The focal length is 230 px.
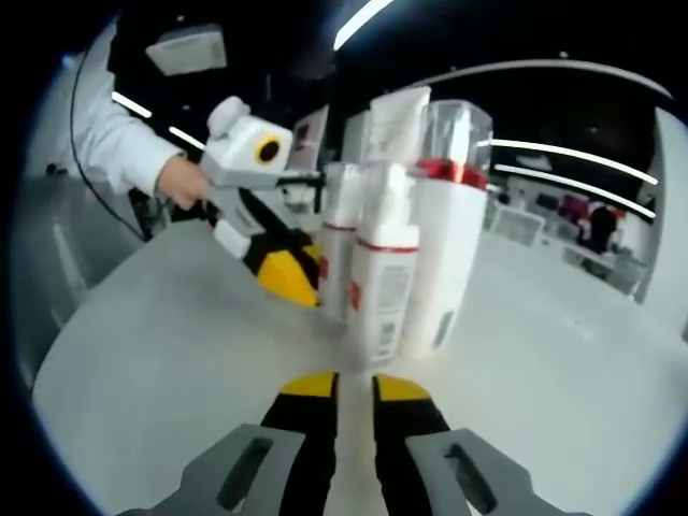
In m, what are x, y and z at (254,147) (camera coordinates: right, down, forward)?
(-0.087, -0.103, 0.160)

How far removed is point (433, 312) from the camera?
131 millimetres

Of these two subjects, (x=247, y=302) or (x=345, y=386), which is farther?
(x=247, y=302)

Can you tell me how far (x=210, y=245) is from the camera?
33.7 centimetres

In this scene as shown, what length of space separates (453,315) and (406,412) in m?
0.083

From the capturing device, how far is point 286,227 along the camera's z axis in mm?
203

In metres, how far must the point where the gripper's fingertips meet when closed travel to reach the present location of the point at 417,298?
0.045

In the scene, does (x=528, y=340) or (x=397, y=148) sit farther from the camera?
(x=528, y=340)

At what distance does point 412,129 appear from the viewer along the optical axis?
0.419 feet

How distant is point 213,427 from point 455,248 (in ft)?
0.528

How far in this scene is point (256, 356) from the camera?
0.134m

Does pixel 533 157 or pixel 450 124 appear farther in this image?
pixel 533 157

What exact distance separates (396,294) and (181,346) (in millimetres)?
154

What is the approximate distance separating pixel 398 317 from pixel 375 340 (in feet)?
0.060

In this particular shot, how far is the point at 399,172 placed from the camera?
0.335ft

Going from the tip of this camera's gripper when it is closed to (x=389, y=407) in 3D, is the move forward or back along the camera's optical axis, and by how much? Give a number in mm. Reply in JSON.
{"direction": "back", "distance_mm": 51}

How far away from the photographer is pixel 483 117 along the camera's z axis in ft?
0.311

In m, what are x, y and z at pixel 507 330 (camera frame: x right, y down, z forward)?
(0.150, 0.062, 0.187)

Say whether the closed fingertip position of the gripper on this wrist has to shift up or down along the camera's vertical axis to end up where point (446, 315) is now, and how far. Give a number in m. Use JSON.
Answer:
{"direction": "up", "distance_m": 0.026}

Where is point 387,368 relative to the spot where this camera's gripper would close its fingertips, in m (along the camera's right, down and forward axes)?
(0.008, 0.010, 0.011)

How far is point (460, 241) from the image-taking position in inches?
4.58

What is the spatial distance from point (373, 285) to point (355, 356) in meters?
0.058

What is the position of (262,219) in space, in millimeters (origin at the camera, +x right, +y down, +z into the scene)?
(-89, -46, 200)

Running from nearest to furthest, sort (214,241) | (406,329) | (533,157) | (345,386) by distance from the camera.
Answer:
(345,386)
(406,329)
(214,241)
(533,157)

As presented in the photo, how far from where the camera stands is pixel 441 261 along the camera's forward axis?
0.392 feet

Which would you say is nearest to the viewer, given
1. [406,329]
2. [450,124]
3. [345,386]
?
[450,124]

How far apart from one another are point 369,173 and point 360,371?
119mm
